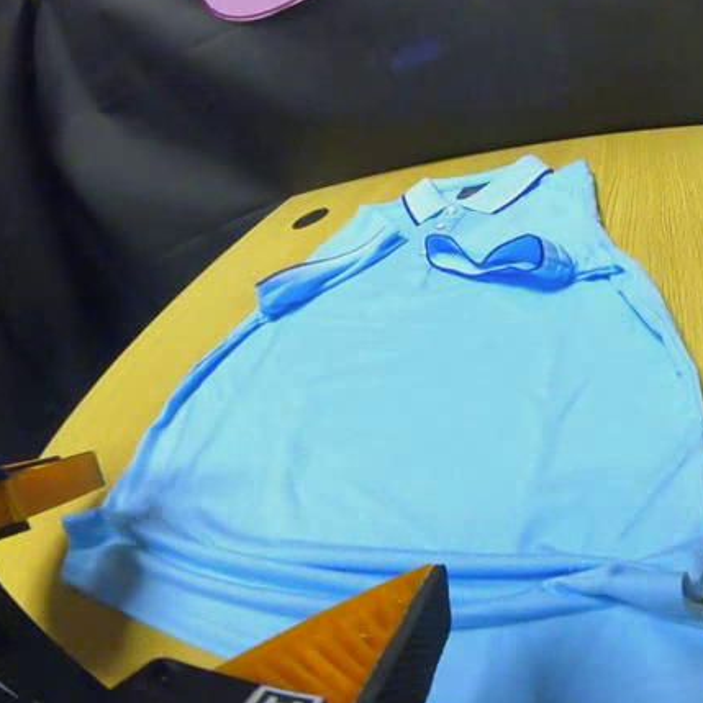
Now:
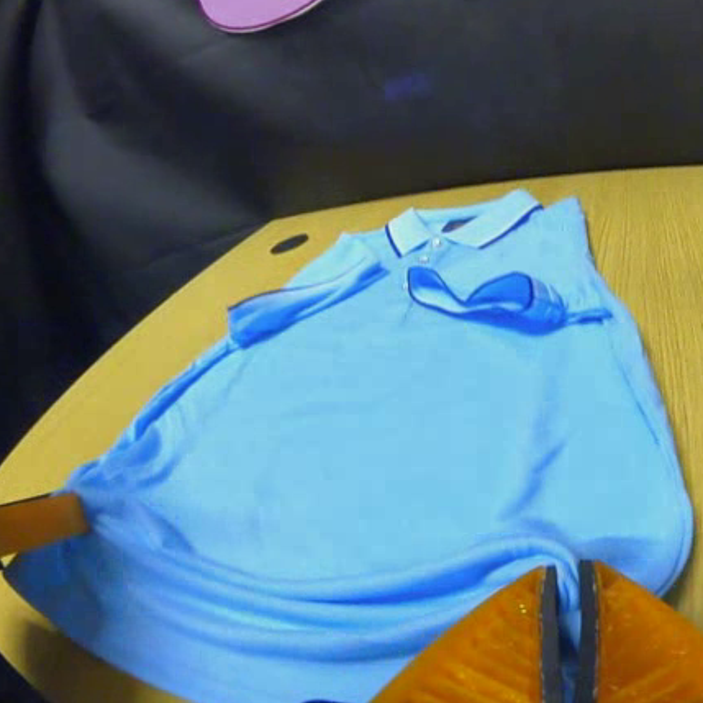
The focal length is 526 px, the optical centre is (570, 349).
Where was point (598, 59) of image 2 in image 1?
[600, 27]
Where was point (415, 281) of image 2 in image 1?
[433, 247]
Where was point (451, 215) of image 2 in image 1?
[464, 182]
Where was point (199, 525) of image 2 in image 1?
[238, 493]
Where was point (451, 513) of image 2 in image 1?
[472, 461]
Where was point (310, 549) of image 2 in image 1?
[344, 500]
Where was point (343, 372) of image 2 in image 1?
[369, 338]
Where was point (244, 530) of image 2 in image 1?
[283, 487]
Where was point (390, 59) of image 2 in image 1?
[396, 37]
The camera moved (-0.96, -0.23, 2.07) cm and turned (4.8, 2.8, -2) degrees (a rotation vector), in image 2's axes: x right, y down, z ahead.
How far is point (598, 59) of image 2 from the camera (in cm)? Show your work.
In image 1: (600, 27)
Lens distortion: too large to triangulate
Depth ≈ 53.4 cm
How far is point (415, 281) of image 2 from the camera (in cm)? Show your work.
In image 1: (433, 247)
Lens distortion: too large to triangulate
Depth ≈ 39.5 cm
